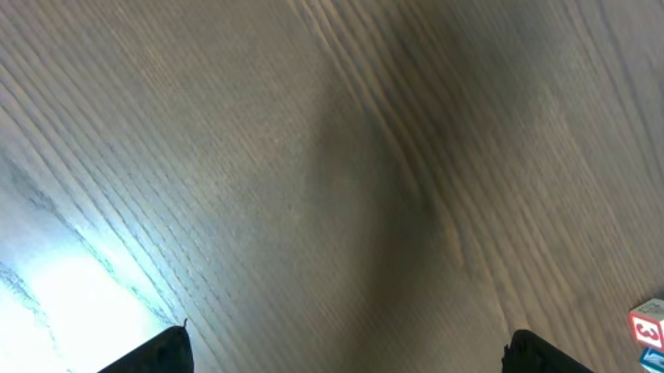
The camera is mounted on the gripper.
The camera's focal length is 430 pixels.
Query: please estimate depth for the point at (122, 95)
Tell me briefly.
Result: That's 26.6 centimetres.
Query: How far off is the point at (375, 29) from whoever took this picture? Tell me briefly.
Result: Estimated at 30.4 centimetres.
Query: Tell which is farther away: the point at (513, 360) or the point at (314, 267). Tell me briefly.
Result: The more distant is the point at (314, 267).
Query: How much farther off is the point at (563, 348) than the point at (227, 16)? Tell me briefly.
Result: About 6.5 centimetres further away.
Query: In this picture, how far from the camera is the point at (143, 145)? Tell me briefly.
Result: Maybe 26.9 centimetres.
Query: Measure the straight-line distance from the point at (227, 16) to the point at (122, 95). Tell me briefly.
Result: That's roughly 8.2 centimetres.
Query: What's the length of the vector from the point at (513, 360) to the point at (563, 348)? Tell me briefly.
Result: They're about 31.6 centimetres apart.
